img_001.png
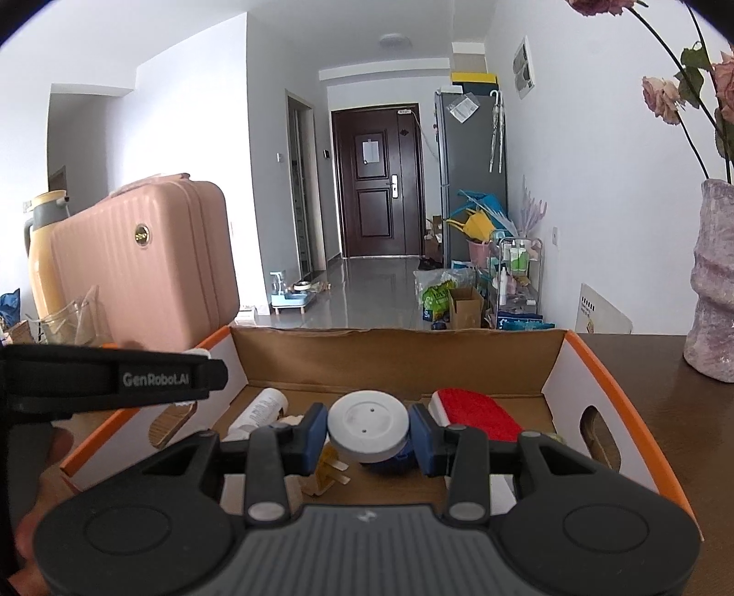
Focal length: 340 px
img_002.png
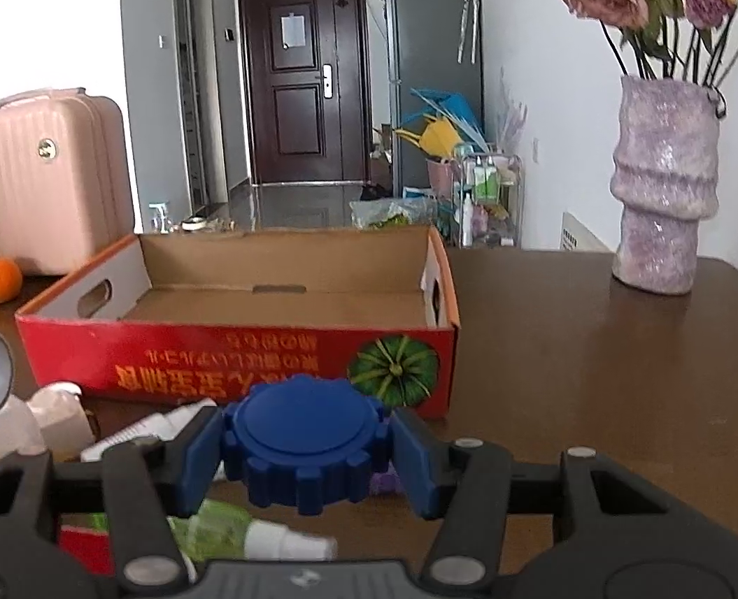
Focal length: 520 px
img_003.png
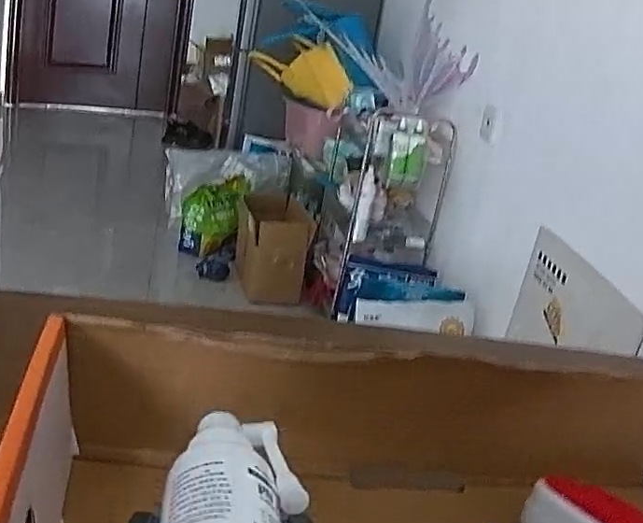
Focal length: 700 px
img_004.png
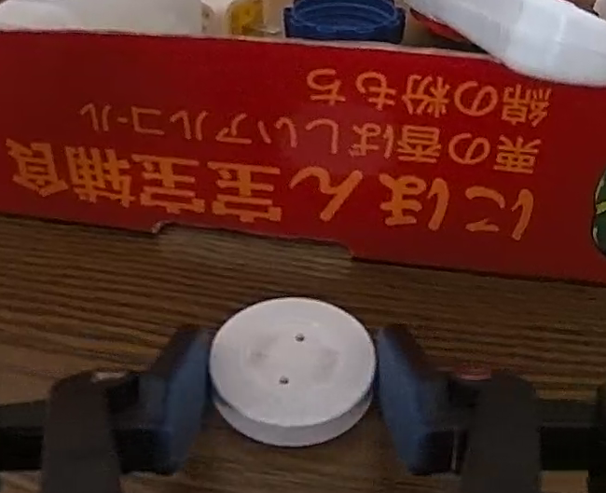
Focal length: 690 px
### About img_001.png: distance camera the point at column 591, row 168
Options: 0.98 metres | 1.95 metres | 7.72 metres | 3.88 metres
0.98 metres

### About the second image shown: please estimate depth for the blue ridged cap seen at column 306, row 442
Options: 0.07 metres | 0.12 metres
0.12 metres

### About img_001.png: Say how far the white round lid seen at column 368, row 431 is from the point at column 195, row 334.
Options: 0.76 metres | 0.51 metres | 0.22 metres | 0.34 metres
0.34 metres

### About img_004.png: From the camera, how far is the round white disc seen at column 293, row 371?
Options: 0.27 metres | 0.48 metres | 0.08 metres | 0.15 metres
0.15 metres

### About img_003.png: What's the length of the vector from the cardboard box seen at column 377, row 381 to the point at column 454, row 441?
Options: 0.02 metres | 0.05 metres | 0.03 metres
0.05 metres

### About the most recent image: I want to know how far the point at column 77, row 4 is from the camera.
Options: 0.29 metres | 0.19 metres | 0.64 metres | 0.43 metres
0.19 metres

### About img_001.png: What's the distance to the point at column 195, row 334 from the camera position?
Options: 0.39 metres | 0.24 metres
0.39 metres

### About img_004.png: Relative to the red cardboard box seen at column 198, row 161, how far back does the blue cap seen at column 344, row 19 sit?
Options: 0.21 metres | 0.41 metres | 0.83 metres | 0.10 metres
0.10 metres

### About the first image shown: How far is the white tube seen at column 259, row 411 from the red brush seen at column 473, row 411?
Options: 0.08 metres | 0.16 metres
0.16 metres

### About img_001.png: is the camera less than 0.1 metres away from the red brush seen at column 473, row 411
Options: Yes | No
No

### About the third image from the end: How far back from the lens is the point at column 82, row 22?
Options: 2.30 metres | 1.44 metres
2.30 metres

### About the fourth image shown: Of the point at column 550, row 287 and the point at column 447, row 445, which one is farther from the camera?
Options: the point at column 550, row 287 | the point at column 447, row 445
the point at column 550, row 287

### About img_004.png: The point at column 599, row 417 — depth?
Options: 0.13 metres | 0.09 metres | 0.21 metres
0.09 metres

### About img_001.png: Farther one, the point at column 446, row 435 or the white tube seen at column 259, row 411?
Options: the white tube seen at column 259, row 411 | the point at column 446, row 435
the white tube seen at column 259, row 411

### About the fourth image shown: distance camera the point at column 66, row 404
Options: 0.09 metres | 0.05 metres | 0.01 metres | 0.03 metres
0.09 metres

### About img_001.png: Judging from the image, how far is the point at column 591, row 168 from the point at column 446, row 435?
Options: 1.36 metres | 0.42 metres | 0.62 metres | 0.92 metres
1.36 metres

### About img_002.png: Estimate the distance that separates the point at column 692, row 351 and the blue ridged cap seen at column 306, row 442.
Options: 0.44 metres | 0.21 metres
0.44 metres

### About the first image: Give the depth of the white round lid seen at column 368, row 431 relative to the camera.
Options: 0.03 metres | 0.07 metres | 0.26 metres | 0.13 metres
0.13 metres

